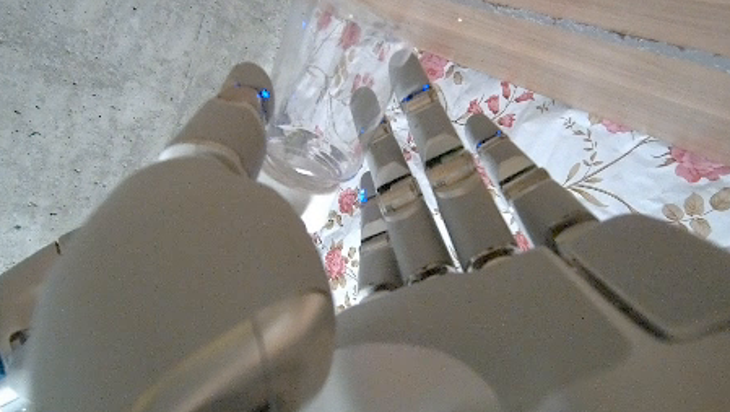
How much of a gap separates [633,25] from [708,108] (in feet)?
0.389

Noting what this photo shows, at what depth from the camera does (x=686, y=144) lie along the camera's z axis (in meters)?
0.375

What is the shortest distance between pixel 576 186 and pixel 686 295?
0.471 metres

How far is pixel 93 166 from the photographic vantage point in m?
0.730

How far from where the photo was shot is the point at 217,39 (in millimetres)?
769

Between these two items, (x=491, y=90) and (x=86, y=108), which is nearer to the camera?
(x=491, y=90)

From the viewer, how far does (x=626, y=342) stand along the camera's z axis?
0.056m

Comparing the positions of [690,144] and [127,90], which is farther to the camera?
[127,90]

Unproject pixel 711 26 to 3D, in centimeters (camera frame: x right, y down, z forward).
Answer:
(15.9, -7.6, 16.6)

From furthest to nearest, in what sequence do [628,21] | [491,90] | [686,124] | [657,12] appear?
[491,90], [686,124], [628,21], [657,12]

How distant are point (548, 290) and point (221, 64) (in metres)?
0.872

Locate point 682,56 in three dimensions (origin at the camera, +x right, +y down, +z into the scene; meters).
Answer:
(0.180, -0.078, 0.206)

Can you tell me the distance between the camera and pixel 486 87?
0.547 m

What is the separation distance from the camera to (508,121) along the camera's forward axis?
1.726ft

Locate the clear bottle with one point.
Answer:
(299, 134)

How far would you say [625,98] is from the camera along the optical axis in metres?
0.329

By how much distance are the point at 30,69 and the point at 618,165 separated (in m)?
0.900

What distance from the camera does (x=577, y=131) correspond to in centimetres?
47.1
